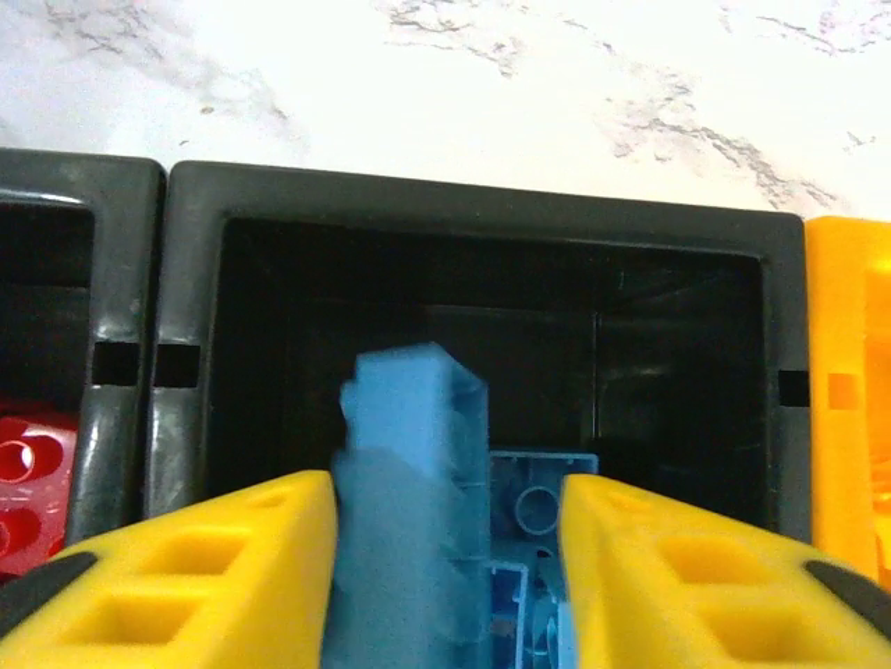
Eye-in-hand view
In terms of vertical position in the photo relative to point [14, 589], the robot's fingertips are further up.
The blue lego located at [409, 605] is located 2.1 cm from the end effector's fingertips.
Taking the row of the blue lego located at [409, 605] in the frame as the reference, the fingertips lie above it.
